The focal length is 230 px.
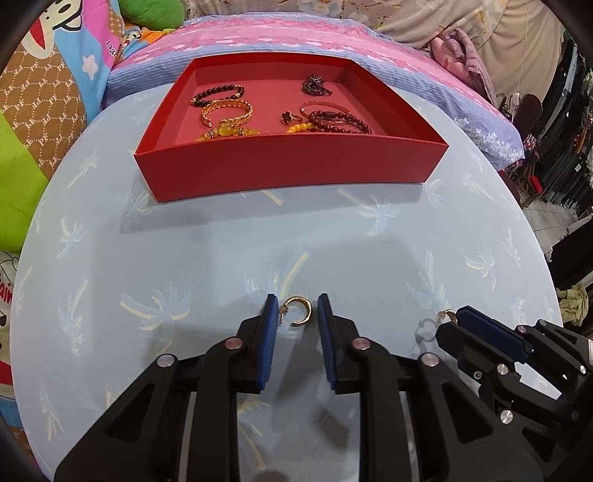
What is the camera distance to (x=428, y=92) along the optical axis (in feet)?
1.251

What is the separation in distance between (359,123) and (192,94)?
22.0cm

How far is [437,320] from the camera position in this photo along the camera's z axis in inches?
5.07

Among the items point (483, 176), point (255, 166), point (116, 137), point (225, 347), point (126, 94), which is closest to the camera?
point (225, 347)

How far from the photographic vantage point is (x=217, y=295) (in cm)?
12.5

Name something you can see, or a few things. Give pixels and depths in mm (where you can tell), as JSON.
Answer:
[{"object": "gold hoop earring", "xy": [296, 312]}, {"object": "round table", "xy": [223, 240], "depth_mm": 143}, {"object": "red tray", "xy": [288, 167], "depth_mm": 151}]

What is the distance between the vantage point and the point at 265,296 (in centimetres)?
12.9

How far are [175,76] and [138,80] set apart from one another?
80 mm

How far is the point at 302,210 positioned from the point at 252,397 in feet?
0.411

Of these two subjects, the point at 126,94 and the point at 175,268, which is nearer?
the point at 175,268

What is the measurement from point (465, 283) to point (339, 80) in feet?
1.110

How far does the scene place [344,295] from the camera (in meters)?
0.134

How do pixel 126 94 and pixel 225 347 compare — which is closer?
pixel 225 347

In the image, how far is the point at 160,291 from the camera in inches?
4.76

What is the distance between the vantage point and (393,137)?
0.140 meters

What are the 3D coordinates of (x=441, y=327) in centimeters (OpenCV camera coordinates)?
(8.3, 5.0, 10.5)

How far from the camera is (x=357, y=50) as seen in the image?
1.287 feet

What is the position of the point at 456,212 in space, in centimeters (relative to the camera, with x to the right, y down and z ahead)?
(16.0, -2.8, 18.6)
